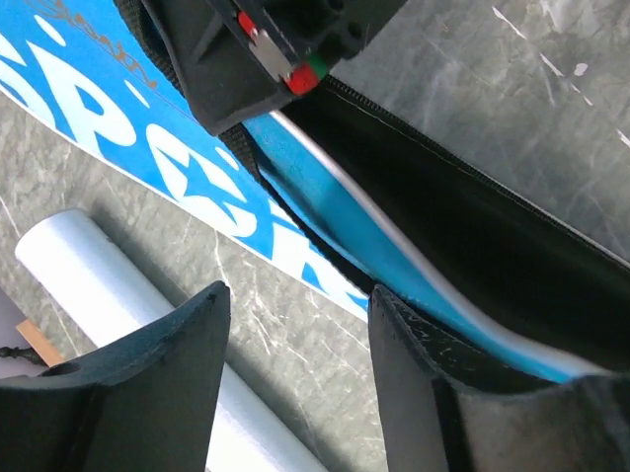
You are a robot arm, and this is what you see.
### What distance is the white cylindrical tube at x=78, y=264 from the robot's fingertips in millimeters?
265mm.

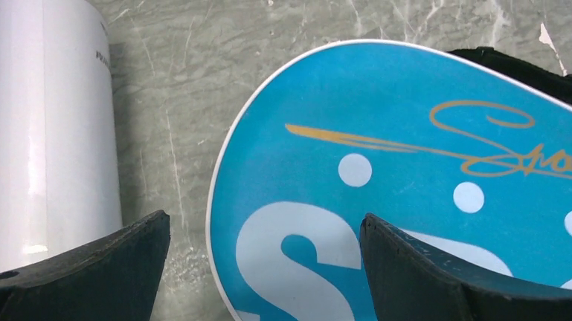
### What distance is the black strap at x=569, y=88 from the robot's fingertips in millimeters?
245mm.

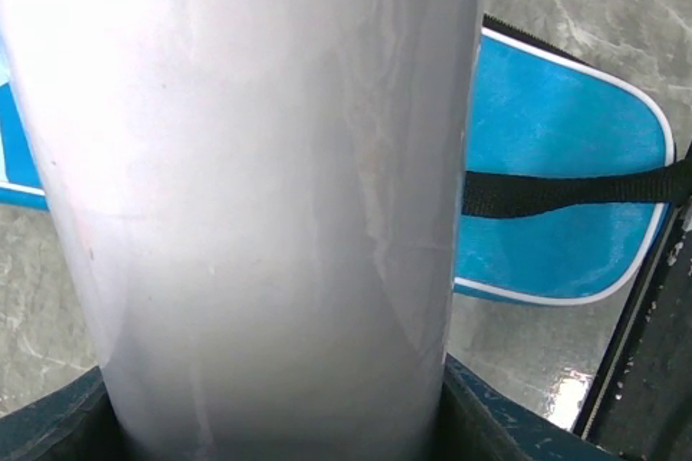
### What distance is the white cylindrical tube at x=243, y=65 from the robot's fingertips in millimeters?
99mm.

